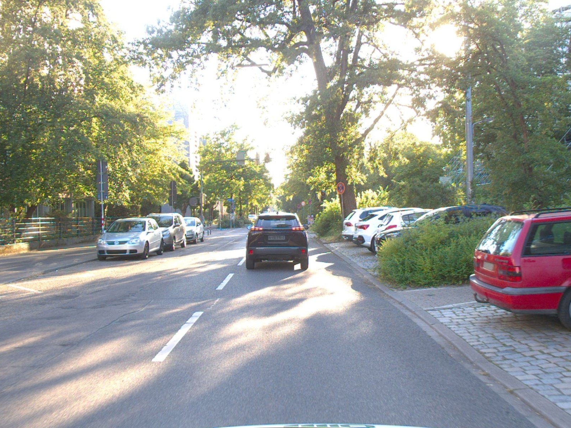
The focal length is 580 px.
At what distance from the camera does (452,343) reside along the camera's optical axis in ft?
23.3

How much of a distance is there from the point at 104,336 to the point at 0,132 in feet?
62.2

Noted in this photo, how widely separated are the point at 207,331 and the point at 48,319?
292 cm

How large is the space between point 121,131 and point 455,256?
16.5m

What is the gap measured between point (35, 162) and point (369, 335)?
2097cm

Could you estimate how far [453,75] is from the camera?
58.8 ft

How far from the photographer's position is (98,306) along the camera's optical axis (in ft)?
33.0

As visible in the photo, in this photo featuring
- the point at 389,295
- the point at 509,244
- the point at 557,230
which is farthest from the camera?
the point at 389,295

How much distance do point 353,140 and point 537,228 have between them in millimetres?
18779

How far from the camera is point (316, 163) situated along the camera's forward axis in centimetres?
2723

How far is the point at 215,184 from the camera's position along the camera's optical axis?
7641 centimetres

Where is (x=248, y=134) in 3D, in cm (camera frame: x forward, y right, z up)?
(7224, -466, 954)

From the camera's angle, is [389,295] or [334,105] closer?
[389,295]

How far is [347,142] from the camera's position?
25.6 metres

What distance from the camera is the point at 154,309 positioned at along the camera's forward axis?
9499 millimetres

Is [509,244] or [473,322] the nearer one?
[509,244]

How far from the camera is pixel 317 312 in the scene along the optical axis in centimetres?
901

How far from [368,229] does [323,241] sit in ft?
32.1

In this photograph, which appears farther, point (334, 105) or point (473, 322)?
point (334, 105)

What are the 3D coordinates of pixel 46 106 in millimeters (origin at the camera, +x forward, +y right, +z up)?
(24738, -10169, 4379)

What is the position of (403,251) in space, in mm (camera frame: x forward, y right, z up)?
(13397, 2747, -829)

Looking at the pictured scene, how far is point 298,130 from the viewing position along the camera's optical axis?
29.7 meters

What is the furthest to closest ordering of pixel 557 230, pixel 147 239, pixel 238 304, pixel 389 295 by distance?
pixel 147 239, pixel 389 295, pixel 238 304, pixel 557 230
